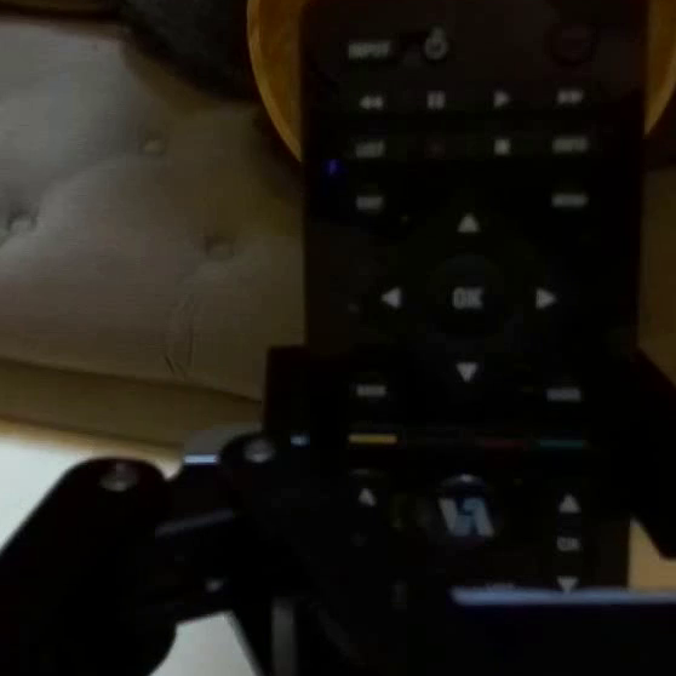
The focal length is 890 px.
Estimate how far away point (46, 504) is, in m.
0.109
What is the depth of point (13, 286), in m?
0.648
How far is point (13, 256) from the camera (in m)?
0.659
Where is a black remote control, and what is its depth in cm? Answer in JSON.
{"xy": [470, 80], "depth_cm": 14.6}
